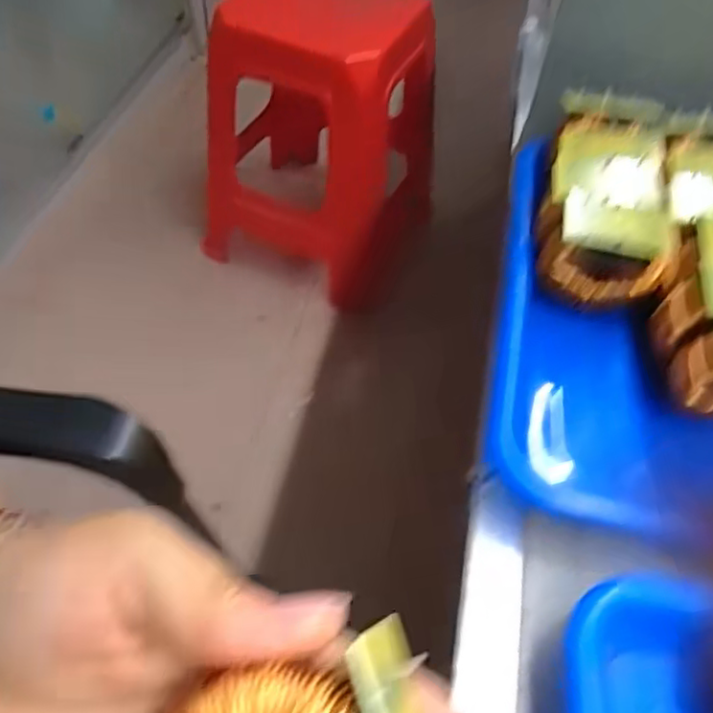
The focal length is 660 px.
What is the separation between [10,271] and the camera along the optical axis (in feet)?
4.61

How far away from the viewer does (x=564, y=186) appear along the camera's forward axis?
320 mm

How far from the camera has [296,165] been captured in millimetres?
1499

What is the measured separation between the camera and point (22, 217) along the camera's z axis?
139.3cm

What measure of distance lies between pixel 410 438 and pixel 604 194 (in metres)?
1.23

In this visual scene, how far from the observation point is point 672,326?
30.4 centimetres

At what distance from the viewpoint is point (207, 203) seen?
125.5cm

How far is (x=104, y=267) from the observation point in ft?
4.59

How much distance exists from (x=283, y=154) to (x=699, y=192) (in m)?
1.23

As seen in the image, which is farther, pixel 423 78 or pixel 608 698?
pixel 423 78

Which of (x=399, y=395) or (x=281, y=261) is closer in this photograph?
(x=281, y=261)

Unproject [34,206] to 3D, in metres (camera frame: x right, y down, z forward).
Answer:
(-0.680, -0.317, 1.383)

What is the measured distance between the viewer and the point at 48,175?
1.35 m

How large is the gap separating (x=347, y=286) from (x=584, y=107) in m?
0.99

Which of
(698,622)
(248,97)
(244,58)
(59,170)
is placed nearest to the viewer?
(698,622)

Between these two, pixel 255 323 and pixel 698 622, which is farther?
pixel 255 323

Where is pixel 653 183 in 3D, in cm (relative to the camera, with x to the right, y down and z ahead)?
(14.8, -8.7, 32.4)

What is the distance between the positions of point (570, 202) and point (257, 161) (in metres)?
1.26

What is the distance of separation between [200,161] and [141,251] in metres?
0.24

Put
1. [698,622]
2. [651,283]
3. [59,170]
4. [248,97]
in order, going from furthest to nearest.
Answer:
[59,170] > [248,97] > [651,283] > [698,622]

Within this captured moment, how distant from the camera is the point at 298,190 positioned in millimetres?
1588

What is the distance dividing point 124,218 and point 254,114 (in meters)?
0.35

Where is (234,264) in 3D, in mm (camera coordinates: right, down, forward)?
(-243, -182, 1302)
